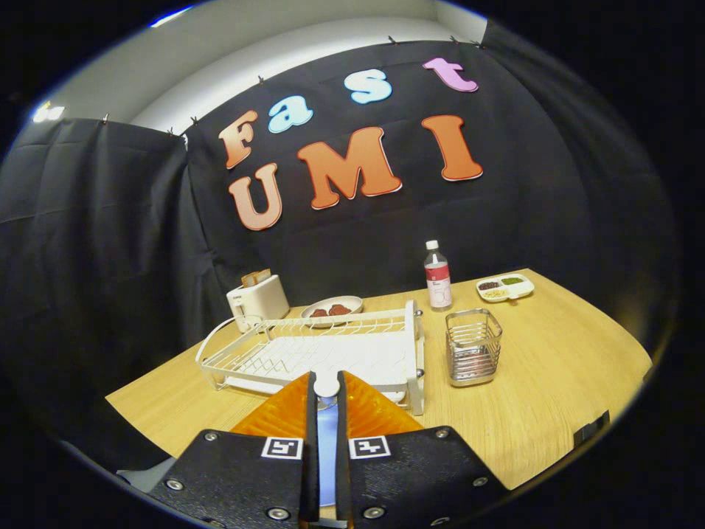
Input: Calculate the distance from the point at (x=213, y=415) to the point at (x=259, y=117).
[A] 49.4 inches
[B] 24.8 inches
Output: A
Input: Give the depth of the point at (x=233, y=257) relative to the camera.
[A] 68.9 inches
[B] 41.4 inches
Output: B
Input: From the camera's point of view, is the point at (x=116, y=289) more than 10 inches away?
[A] No
[B] Yes
Output: B
Input: Is it the case that the point at (x=389, y=160) is closer to the camera than the point at (x=213, y=415)?
[A] Yes
[B] No
Output: B
Input: At what distance from the camera does the point at (x=259, y=117) appear?
[A] 54.8 inches
[B] 13.2 inches
[C] 34.1 inches
[D] 21.3 inches
Output: C
Input: Could you estimate how far the point at (x=195, y=253) is from the camera?
[A] 61.9 inches
[B] 24.7 inches
[C] 98.0 inches
[D] 39.1 inches
Output: D
Input: Is the point at (x=316, y=149) in excess of 20 inches from the lens?
[A] Yes
[B] No
Output: A
Input: Give me the direct distance from the point at (x=389, y=160) to the point at (x=195, y=253).
[A] 17.8 inches
[B] 26.3 inches
[C] 12.1 inches
[D] 38.9 inches
Output: D
